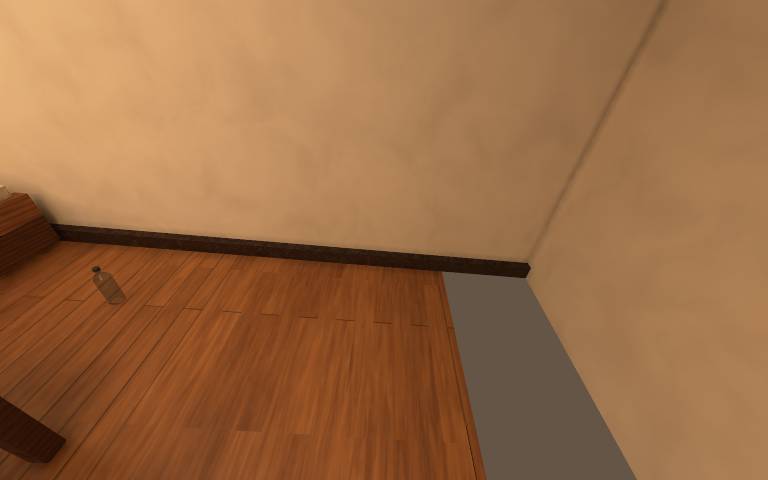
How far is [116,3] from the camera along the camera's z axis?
1.47m

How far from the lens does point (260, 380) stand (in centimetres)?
157.2

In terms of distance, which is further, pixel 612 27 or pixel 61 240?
pixel 61 240

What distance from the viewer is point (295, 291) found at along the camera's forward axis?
2117 mm

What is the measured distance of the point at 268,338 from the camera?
178.4 cm

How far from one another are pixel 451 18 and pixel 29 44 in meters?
2.36

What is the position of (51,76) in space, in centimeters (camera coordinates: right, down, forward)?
(-198.8, -97.7, 167.4)

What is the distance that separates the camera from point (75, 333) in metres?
1.70

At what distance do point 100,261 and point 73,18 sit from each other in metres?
1.61

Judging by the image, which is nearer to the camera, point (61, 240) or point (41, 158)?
point (41, 158)

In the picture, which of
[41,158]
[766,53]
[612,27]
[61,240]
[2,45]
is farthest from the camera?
[61,240]

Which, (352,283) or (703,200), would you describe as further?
(352,283)

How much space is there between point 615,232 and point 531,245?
0.76 m

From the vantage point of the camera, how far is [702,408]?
1.12m

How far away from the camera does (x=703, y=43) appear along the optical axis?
122.9cm

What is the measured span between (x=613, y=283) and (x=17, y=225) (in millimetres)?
3940

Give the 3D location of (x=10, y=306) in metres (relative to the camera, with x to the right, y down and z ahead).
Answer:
(-2.402, 0.428, 1.801)

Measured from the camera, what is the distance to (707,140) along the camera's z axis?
3.882ft

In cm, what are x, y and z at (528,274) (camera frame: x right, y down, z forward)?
(125.8, 30.0, 243.8)

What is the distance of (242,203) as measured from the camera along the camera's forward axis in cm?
216.4

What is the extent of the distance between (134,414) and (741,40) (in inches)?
122.91

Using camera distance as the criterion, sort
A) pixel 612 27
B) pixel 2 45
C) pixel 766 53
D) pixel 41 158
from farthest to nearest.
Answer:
pixel 41 158, pixel 2 45, pixel 612 27, pixel 766 53

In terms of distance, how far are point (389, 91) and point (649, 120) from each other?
1389 mm
